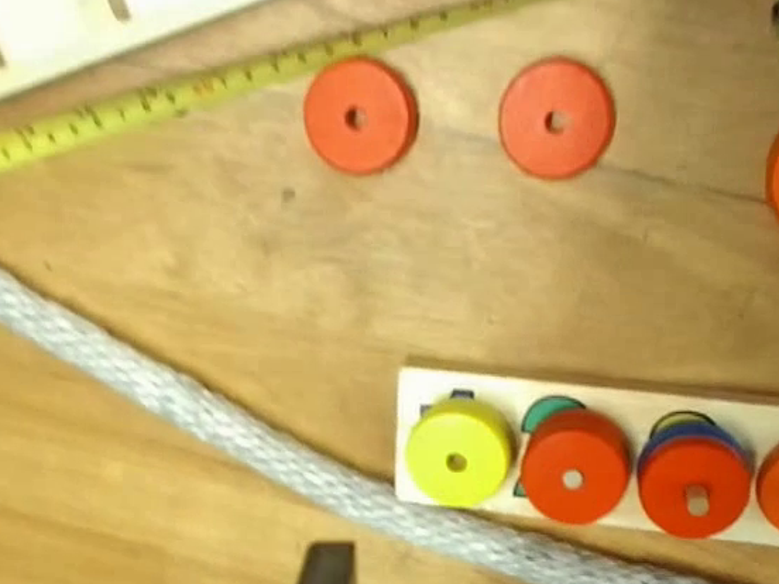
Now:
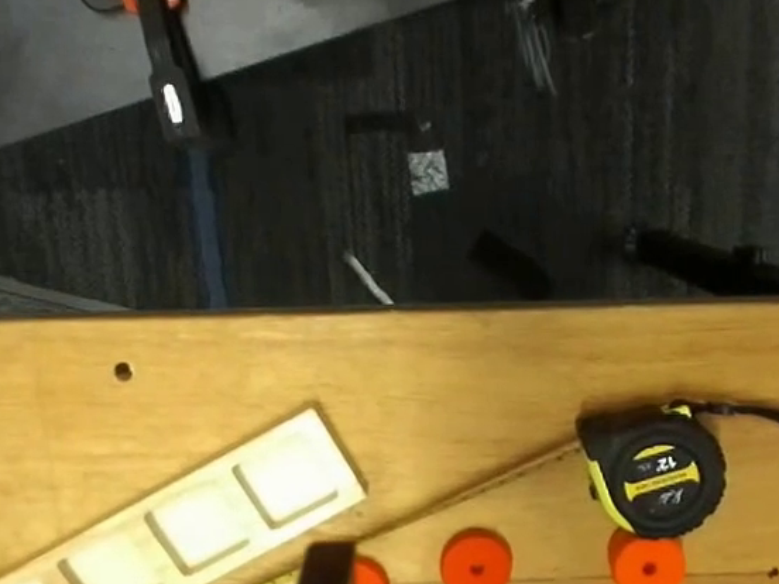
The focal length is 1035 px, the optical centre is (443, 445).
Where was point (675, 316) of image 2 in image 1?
out of view
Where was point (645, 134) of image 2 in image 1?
out of view
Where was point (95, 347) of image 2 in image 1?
out of view
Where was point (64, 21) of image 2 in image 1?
out of view
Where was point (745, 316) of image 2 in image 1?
out of view
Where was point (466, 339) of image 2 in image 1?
out of view
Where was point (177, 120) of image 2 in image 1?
out of view
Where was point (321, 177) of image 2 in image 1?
out of view
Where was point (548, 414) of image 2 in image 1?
out of view
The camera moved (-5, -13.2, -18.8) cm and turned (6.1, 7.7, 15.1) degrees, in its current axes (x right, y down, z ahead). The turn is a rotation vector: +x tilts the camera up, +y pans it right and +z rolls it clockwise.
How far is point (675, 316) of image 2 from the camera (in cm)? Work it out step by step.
Same point in image 1: out of view, so can't triangulate
Estimated depth: about 50.1 cm
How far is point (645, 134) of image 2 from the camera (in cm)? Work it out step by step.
Same point in image 1: out of view, so can't triangulate
Estimated depth: about 135.3 cm
